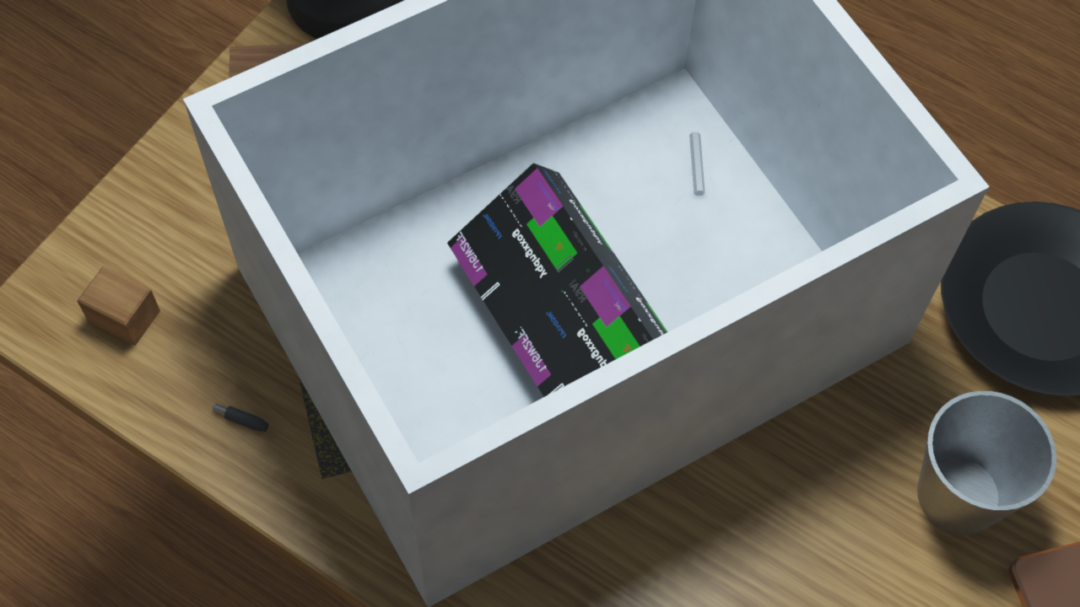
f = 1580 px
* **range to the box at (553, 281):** 1107 millimetres.
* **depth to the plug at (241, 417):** 1116 millimetres.
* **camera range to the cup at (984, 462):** 1108 millimetres.
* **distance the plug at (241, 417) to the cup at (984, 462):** 523 millimetres.
